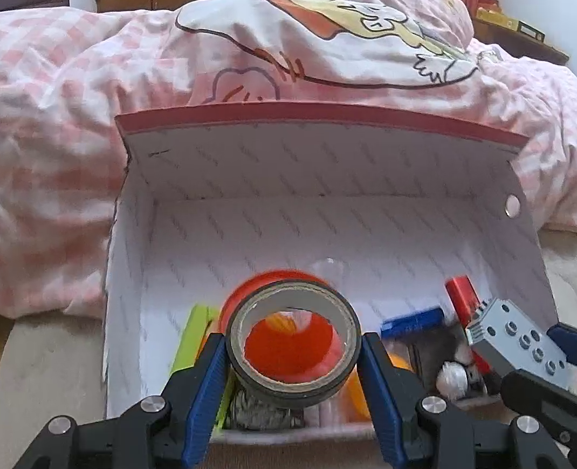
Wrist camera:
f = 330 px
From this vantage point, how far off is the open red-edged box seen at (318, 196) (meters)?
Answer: About 0.250 meters
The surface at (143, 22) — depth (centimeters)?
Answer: About 28.0 centimeters
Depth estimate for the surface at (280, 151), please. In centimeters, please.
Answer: About 20.5 centimeters
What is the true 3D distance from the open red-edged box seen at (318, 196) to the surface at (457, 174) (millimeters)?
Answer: About 112 millimeters
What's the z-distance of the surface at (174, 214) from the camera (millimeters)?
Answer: About 232 millimeters
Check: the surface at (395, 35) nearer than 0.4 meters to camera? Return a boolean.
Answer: True
